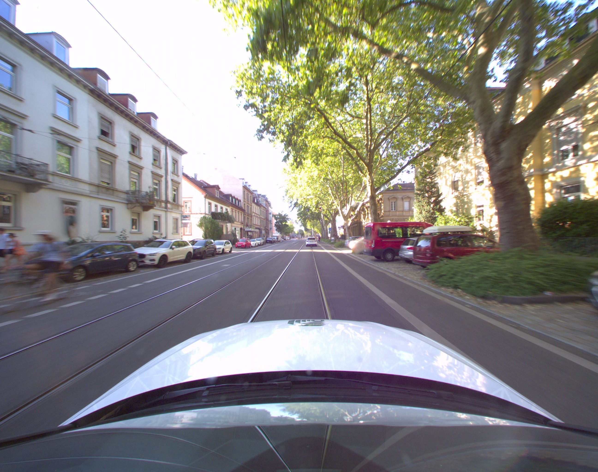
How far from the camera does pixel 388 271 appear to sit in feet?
34.8

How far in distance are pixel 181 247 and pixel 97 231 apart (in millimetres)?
6903

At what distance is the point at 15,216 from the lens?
38.8 feet

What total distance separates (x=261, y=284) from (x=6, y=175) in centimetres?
1381

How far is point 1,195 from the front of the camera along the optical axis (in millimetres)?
10098

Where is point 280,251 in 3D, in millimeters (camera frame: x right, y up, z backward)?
(-2391, -1764, -23744)

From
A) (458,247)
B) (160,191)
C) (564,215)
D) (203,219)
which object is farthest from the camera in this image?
(203,219)

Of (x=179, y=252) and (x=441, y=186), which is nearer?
(x=179, y=252)

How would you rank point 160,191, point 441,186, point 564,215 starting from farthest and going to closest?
point 441,186, point 160,191, point 564,215

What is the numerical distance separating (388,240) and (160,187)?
2326 centimetres

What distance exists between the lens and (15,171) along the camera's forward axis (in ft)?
36.2

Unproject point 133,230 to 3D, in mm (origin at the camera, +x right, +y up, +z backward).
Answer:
(-15241, 398, -20143)

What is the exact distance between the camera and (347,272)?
9.51 metres

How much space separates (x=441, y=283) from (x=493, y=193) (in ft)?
10.5

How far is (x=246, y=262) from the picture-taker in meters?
14.0

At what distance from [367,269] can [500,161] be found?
20.7 feet

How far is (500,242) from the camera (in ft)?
23.5

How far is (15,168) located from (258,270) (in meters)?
14.2

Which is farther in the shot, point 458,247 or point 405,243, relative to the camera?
point 405,243

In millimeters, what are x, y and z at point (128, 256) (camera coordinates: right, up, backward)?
(-8596, -1039, -10988)

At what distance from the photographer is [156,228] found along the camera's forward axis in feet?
76.8

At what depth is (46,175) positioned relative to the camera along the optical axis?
1244 cm

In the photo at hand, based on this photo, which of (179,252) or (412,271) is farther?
(179,252)
